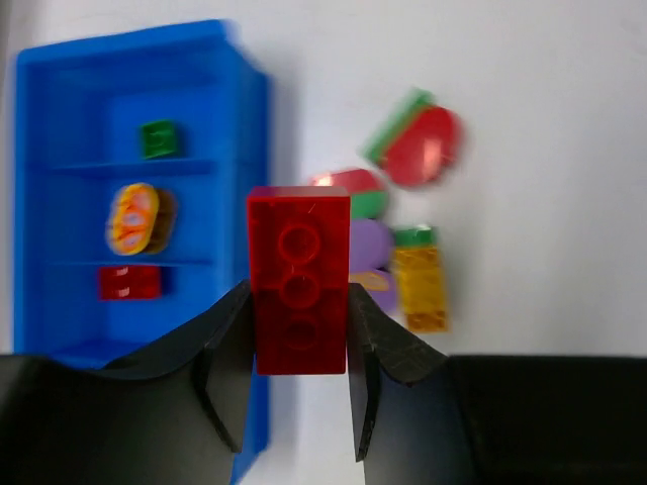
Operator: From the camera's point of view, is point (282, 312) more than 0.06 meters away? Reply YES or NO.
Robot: YES
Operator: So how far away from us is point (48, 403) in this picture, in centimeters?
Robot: Its depth is about 4 centimeters.
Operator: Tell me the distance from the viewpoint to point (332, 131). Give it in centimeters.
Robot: I'd estimate 34 centimeters.
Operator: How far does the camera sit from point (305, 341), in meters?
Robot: 0.13 meters.
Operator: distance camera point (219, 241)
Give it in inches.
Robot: Roughly 11 inches from the viewpoint.
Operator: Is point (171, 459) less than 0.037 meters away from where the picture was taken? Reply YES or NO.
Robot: NO
